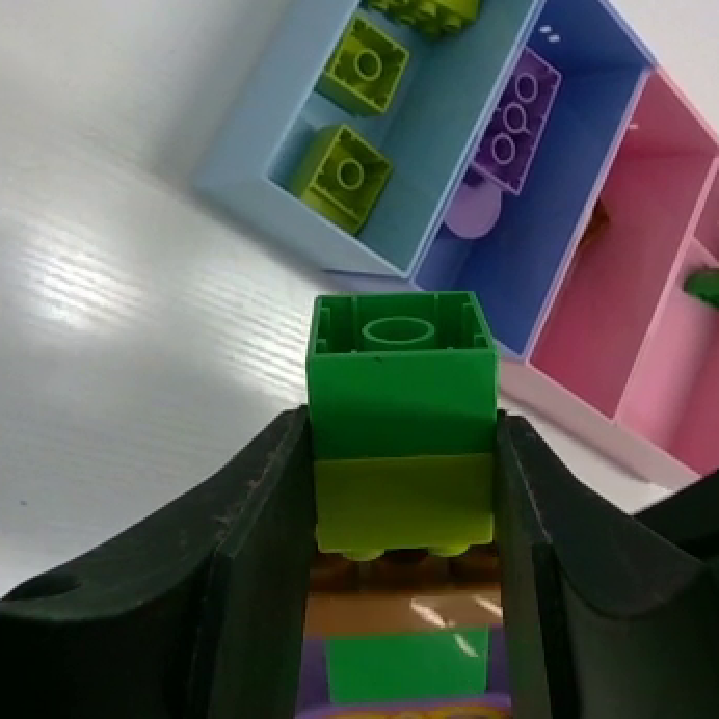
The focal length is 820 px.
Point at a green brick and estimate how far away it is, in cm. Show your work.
Pixel: (404, 666)
Endpoints: (326, 672), (486, 662)
Apparent size = sqrt((486 - 326)**2 + (672 - 662)**2) = 160 px
Physical size ~ 3.0 cm
Distance = focal length * physical size / apparent size = 820 * 3.0 / 160 = 15.4 cm
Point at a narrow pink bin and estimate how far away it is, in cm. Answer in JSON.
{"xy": [663, 381], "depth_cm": 54.3}
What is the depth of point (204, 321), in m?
0.346
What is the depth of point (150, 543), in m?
0.086
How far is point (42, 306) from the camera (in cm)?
30.6
